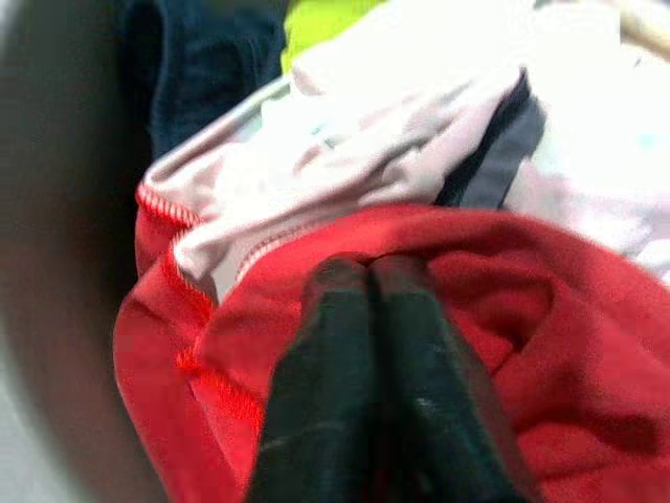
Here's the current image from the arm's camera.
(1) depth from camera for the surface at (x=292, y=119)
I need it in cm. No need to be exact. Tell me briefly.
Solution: Relative to the camera, the surface at (x=292, y=119) sits at a depth of 13 cm.
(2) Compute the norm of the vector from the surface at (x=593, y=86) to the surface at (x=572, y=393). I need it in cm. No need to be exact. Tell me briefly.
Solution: The real-world distance between the surface at (x=593, y=86) and the surface at (x=572, y=393) is approximately 10 cm.
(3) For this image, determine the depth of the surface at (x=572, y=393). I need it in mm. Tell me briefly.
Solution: The surface at (x=572, y=393) appears at a camera distance of 82 mm.
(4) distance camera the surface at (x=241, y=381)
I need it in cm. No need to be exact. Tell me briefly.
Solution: The surface at (x=241, y=381) sits 11 cm from the camera.
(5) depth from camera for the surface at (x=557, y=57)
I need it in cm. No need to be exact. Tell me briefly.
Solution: The depth of the surface at (x=557, y=57) is 14 cm.
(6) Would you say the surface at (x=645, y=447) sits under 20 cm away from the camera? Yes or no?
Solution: yes
